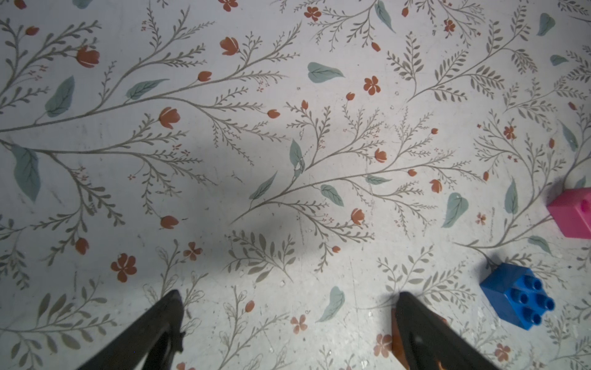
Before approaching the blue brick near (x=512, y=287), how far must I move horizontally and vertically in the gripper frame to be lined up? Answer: right 6.6 in and down 1.9 in
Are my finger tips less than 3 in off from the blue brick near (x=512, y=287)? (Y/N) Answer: N
